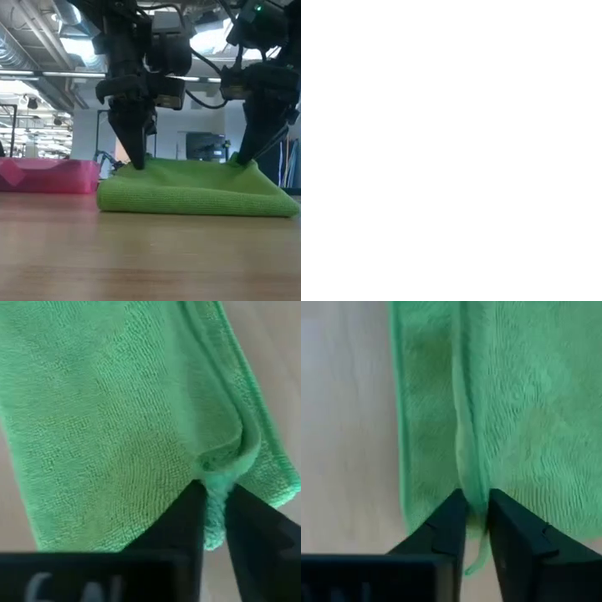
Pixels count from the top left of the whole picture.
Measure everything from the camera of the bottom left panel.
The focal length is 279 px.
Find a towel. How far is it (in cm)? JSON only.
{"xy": [107, 421], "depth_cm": 16.7}
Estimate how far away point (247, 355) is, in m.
0.17
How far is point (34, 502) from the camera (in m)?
0.17
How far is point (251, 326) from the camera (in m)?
0.17
